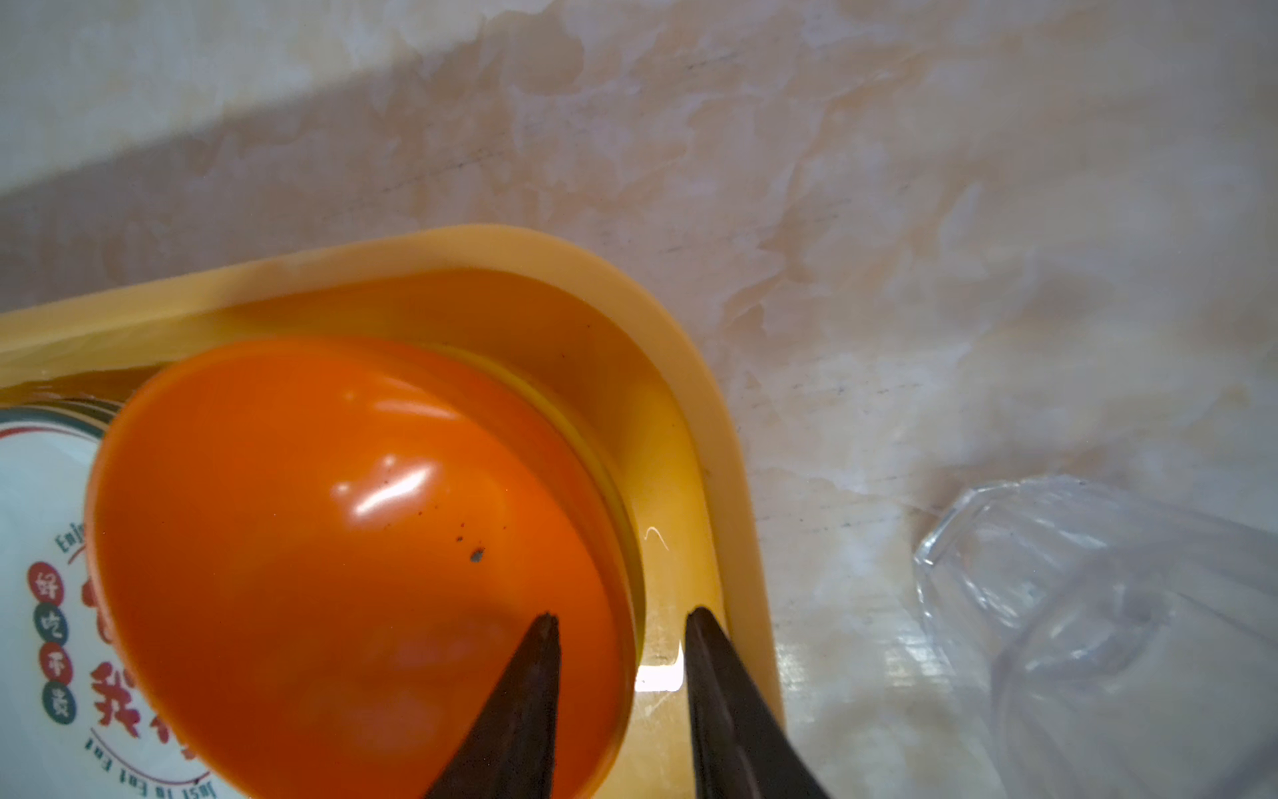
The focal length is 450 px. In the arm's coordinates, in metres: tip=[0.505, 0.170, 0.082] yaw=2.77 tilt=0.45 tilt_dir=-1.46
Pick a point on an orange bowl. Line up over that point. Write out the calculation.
Orange bowl: pixel (353, 680)
Spot straight below the gripper: (617, 635)
Gap right in the image ≈ -0.073 m
Gap up in the image ≈ -0.026 m
Image right, in the arm's axes = (cos(yaw), sin(yaw)) = (cos(2.77), sin(2.77)) = (-0.932, 0.363)
Image up, in the arm's axes = (-sin(yaw), cos(yaw)) = (-0.363, -0.932)
Move = gap right × image right + gap up × image up = -0.073 × (-0.932, 0.363) + (-0.026) × (-0.363, -0.932) = (0.077, -0.002) m
New position = tip + move = (0.505, 0.170) + (0.077, -0.002) = (0.582, 0.168) m
Length of the move = √(0.077² + (-0.002)²) = 0.077 m
Lined up already (within 0.02 m)? 0.077 ≥ 0.02, so no
